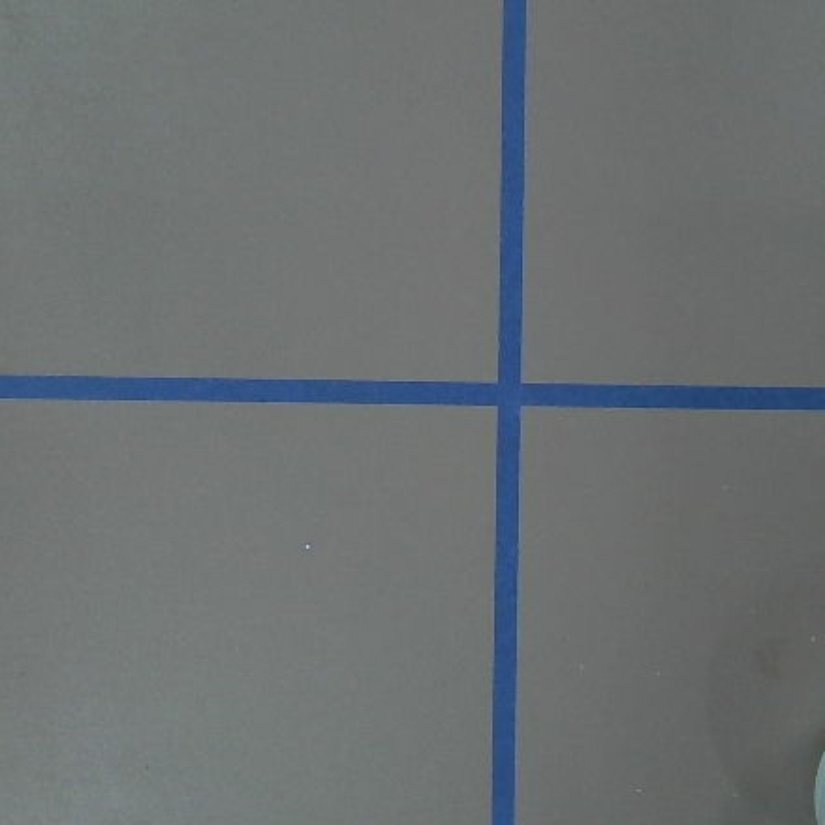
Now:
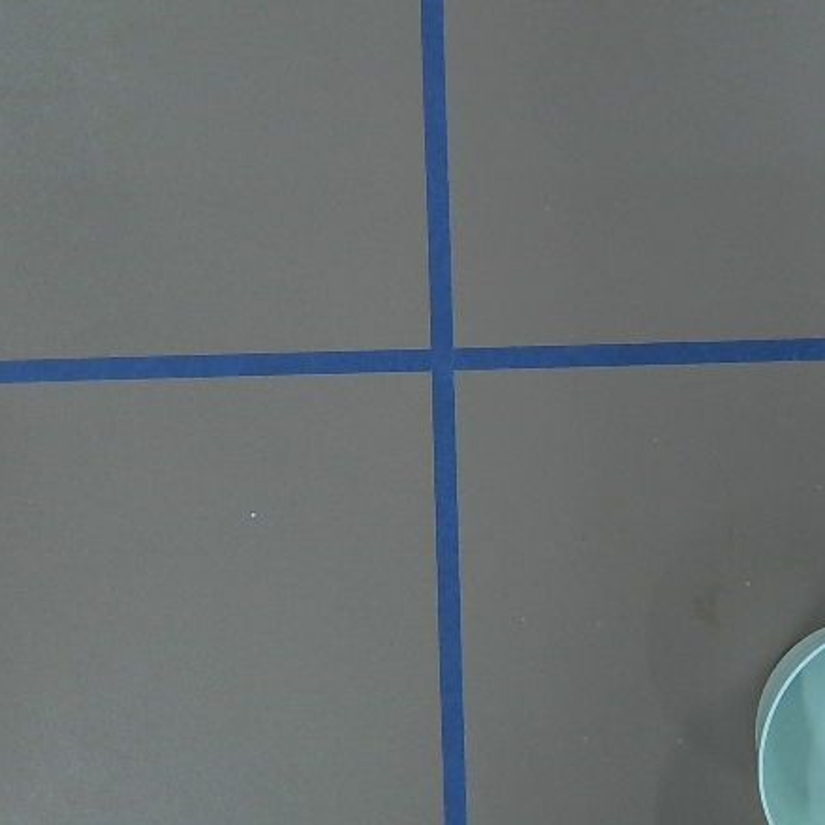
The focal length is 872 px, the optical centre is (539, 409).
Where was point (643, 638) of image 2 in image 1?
[703, 690]
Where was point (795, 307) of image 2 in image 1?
out of view
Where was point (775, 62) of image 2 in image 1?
out of view
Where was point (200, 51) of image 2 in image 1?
[271, 63]
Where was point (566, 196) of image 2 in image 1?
[644, 230]
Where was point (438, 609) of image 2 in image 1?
[493, 652]
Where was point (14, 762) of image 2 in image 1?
[48, 791]
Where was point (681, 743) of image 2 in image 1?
[737, 800]
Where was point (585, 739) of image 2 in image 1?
[639, 792]
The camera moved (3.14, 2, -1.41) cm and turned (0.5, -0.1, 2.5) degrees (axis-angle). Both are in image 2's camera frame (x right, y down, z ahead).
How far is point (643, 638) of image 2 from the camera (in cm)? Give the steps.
Match in image 1: (703, 690)
Lens distortion: small
Without the rotation = (703, 690) rotated by (-0.5, 0.1, -2.5) degrees = (717, 691)
Shift in x = 717 − 643 = 74 px
Pixels from centre = 717 − 539 = 178 px
Depth = (focal length × move right − pixels from centre × move ahead) ÷ shift = (872 × 3.14 − 178 × (-1.41)) ÷ 74 = (2738.08 − (-250.98)) ÷ 74 = 2989.06 ÷ 74 = 40.4 cm
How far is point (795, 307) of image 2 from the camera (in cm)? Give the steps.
Match in image 1: out of view, so can't triangulate
Estimated depth ≈ 40.1 cm
